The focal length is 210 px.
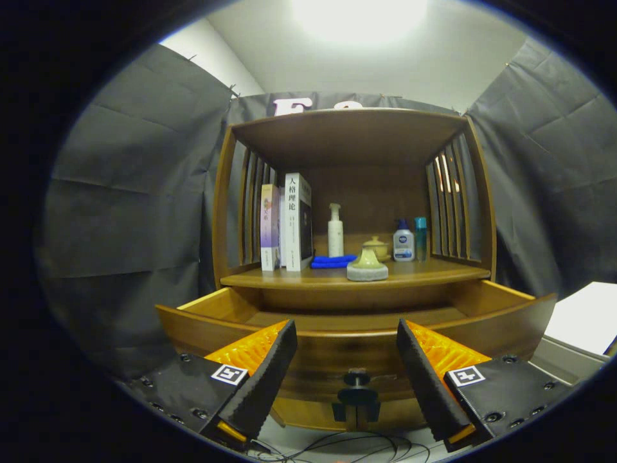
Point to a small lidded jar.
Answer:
[376,248]

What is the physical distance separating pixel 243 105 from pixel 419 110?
138.9 centimetres

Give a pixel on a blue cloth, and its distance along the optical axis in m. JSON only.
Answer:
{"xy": [331, 262], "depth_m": 0.522}

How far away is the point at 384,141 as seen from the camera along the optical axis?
0.476 m

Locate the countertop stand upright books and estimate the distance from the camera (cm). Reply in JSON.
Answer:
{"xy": [288, 222], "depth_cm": 50.4}

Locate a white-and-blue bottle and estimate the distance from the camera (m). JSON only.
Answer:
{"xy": [403, 241], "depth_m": 0.547}

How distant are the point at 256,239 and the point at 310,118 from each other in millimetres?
365

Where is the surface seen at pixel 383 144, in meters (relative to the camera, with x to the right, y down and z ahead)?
(0.187, -0.271, 0.493)

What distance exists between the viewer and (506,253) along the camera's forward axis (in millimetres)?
662

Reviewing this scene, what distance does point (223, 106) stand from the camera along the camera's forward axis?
1.152 meters

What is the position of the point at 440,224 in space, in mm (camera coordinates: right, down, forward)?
(377, -29, 522)

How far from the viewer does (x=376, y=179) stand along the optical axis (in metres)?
0.668

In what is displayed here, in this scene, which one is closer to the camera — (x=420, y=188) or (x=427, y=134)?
(x=427, y=134)

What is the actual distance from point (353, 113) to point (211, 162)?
0.943 meters

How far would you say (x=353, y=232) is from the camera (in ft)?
2.216

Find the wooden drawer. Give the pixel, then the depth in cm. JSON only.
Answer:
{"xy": [315, 350], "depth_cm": 14.1}

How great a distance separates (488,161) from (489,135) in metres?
0.254

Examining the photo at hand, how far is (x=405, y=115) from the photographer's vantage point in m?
0.341

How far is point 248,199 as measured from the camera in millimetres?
545

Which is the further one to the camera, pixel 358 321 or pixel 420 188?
pixel 420 188

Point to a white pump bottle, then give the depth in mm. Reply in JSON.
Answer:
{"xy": [336, 230], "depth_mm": 588}

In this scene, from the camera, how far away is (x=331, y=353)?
13.8cm

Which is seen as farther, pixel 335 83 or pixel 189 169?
pixel 335 83
